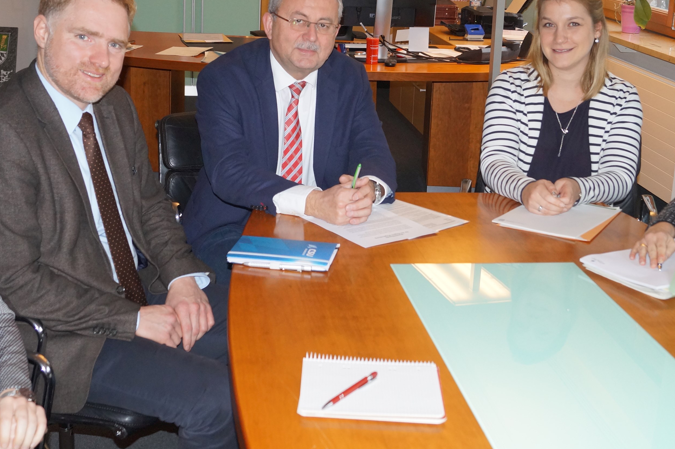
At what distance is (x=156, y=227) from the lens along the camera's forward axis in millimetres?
2269

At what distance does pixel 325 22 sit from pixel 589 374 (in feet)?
4.59

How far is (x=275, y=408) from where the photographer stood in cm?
127

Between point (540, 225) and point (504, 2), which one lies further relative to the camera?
point (504, 2)

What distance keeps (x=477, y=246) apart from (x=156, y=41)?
3185 mm

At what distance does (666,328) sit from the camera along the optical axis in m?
1.60

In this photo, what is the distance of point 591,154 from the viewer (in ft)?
8.45

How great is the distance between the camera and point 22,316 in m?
1.76

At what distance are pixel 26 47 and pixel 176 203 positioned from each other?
5.55 meters

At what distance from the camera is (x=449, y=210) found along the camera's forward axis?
2293 millimetres

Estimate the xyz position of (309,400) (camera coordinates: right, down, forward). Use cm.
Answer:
(-4, 26, 129)

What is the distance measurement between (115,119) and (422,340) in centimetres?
108

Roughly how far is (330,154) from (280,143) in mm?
158

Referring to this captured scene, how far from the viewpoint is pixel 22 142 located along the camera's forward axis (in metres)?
1.81

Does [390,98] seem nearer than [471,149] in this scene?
No

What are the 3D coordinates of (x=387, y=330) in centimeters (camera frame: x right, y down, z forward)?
(9, 19, 154)

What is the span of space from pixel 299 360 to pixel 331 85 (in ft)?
4.32

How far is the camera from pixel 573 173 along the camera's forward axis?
8.51ft

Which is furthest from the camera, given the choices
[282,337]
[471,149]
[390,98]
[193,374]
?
[390,98]

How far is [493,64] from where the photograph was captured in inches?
149

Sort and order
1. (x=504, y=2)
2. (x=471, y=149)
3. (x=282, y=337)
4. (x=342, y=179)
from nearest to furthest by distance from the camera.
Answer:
(x=282, y=337)
(x=342, y=179)
(x=504, y=2)
(x=471, y=149)

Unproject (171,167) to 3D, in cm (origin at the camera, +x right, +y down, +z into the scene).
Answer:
(-54, -19, 274)

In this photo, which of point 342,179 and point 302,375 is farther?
point 342,179
